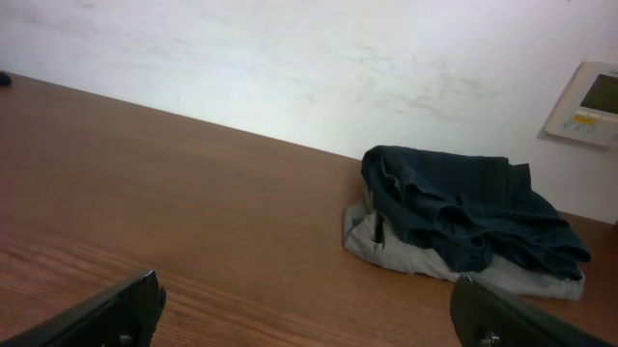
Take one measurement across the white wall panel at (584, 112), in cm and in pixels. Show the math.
Physical size ≈ 12.9 cm
Opposite edges: (579, 141), (594, 62)
Size in pixels = √((594 - 579)² + (141 - 62)²) = 80 px
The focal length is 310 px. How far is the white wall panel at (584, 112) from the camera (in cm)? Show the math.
Depth = focal length × physical size / size in pixels = 310 × 12.9 / 80 = 50.0 cm
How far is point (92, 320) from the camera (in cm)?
6.5
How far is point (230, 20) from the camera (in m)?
0.56
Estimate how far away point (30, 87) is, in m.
0.63
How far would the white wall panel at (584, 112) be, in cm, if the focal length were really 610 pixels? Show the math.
Depth = focal length × physical size / size in pixels = 610 × 12.9 / 80 = 98.4 cm
